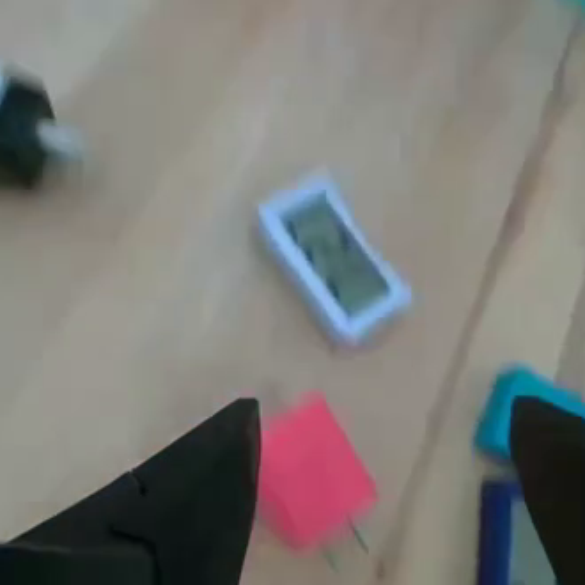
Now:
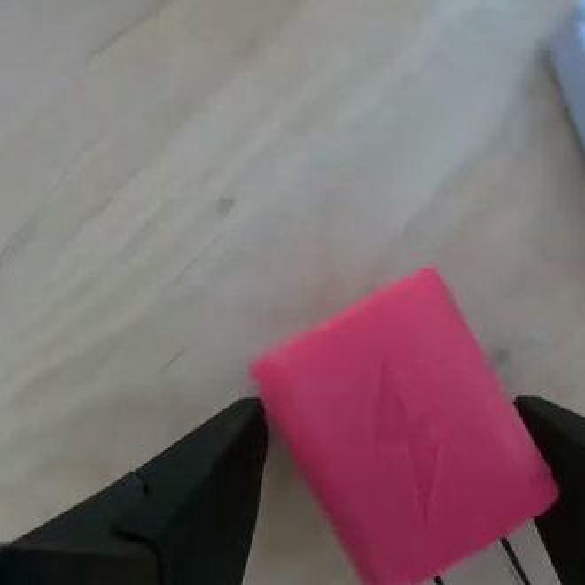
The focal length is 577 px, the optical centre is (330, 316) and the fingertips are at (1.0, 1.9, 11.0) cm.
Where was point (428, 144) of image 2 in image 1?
[203, 291]
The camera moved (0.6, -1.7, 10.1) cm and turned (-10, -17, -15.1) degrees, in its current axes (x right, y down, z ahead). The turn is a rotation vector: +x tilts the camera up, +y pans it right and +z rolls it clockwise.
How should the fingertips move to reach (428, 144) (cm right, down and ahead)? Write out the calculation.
In image 1: (203, 291)
Lens distortion: small
Corrected for the turn = (203, 291) rotated by (10, 17, 15.1) degrees = (398, 180)
Shift in y = 180 - 144 = 36 px
Pixels from centre = 180 - 316 = -136 px
Depth = (focal length * move down - pixels from centre * move ahead) / shift = (577 * (-1.7) - (-136) * 10.1) / 36 = (-980.9 - (-1373.6)) / 36 = 392.7 / 36 = 10.9 cm
Right of the camera = (x - centre x) * depth / focal length = (428 - 330) * 10.9 / 577 = 1.9 cm
Down from the camera = (y - centre y) * depth / focal length = (144 - 316) * 10.9 / 577 = -3.2 cm
From the fingertips = (right, down, depth) - fingertips = (1.9, -3.2, 10.9) - (1.0, 1.9, 11.0) = (0.9, -5.1, -0.1) cm
If I closed now, would that point be between the fingertips? no
